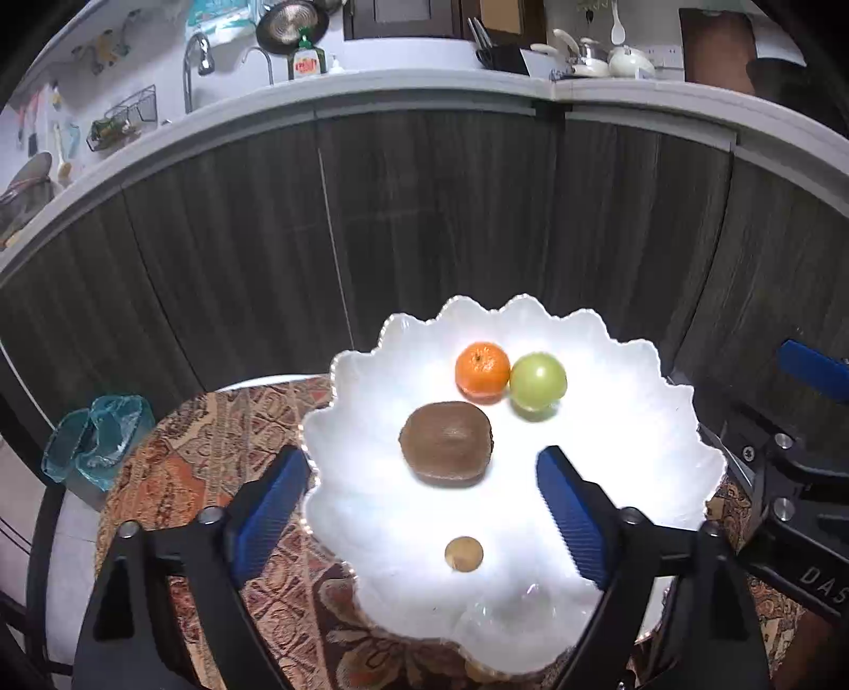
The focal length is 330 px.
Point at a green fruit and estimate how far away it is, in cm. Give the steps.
Position in the image: (537, 381)
Edges: (538, 352), (538, 411)
Size in the image = 411 − 352 = 59 px
Actual size ≈ 4.5 cm
Depth = focal length × actual size ÷ size in the image = 330 × 4.5 ÷ 59 = 25.2 cm
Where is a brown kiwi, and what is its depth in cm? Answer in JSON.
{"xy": [446, 443], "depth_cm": 19.7}
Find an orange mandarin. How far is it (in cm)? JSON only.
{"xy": [482, 370], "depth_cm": 25.8}
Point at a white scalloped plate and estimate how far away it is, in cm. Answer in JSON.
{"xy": [611, 478], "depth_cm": 20.7}
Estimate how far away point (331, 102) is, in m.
0.389
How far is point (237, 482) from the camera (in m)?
0.225
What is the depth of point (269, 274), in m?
0.555
